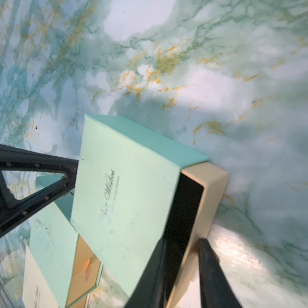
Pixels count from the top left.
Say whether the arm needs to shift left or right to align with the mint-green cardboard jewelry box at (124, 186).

Left

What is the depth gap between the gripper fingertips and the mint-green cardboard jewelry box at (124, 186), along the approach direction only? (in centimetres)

2.5 cm

